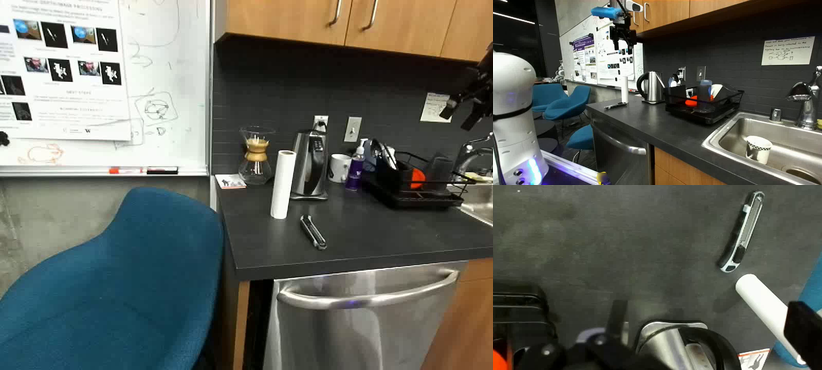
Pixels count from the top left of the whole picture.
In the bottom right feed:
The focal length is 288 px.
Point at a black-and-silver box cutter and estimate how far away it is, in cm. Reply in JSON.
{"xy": [743, 235], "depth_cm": 54.4}
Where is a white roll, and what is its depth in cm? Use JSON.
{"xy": [766, 307], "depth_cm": 55.9}
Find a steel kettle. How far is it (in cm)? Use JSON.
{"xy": [668, 350], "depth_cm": 58.5}
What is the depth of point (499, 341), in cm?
49.0
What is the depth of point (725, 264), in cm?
56.6
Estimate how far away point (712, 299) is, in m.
0.632
